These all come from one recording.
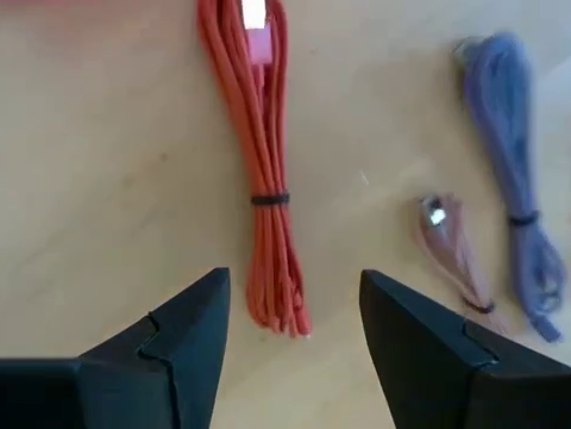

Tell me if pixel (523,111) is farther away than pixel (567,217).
no
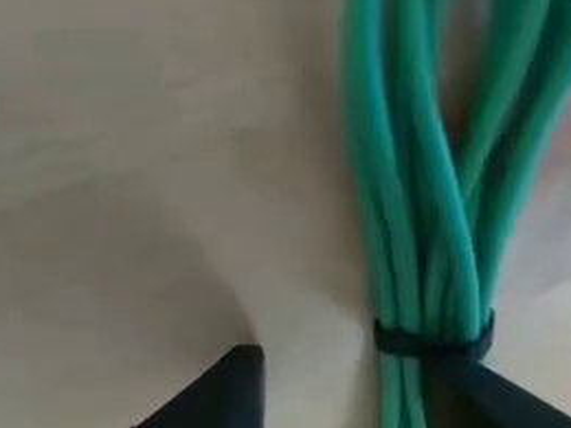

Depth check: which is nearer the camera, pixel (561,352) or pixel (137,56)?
pixel (137,56)
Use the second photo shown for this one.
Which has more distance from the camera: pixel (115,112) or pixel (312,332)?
pixel (312,332)
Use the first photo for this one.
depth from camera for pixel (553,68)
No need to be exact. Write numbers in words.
nine inches
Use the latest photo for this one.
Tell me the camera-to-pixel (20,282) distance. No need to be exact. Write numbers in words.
three inches
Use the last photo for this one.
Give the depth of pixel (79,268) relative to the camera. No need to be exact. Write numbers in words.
four inches
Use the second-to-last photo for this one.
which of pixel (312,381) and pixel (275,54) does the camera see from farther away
pixel (312,381)
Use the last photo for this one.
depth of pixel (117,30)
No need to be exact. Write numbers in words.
three inches
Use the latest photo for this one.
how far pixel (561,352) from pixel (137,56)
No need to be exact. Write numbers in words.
four inches
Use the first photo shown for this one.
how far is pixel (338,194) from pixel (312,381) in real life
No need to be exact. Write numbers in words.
four inches
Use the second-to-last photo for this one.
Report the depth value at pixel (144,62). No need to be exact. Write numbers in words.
six inches
